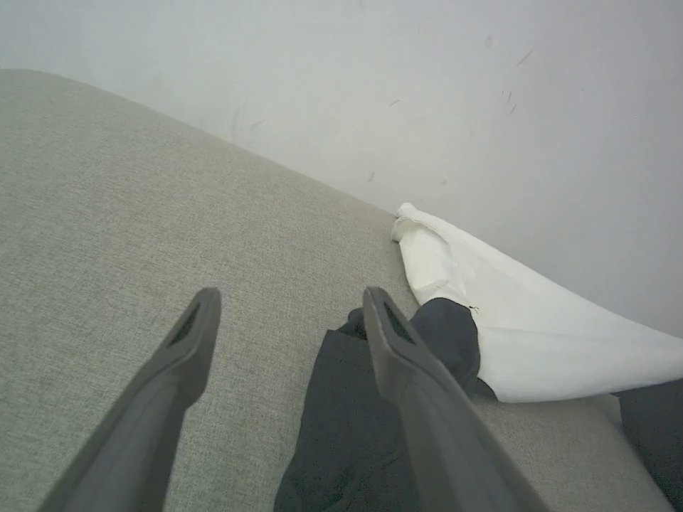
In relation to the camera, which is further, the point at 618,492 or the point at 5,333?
the point at 618,492

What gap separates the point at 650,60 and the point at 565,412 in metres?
0.558

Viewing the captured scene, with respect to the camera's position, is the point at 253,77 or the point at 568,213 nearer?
the point at 253,77

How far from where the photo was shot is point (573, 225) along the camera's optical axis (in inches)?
28.06

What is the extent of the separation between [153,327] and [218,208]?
5.37 inches

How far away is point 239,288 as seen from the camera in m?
0.241

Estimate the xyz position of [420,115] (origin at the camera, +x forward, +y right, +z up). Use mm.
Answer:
(583, 128, 230)

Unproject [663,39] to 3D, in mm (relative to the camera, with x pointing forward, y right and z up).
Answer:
(526, 475, 319)

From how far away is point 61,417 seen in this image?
0.147 metres

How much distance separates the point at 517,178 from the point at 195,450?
662mm

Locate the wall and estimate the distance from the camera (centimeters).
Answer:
[349, 107], 57.3 centimeters

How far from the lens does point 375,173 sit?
0.642 m

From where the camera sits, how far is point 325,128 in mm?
591

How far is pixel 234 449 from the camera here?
0.570ft

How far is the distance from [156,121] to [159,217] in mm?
220

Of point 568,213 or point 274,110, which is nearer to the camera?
point 274,110

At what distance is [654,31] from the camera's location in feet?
1.702

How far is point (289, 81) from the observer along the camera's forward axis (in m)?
0.546
